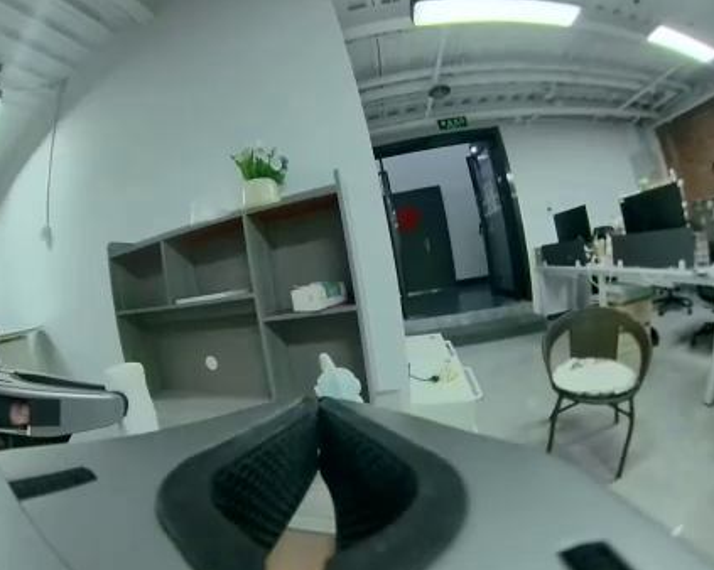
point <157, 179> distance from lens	0.722 m
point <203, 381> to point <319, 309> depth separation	0.197 m
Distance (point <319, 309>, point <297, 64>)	0.775 m
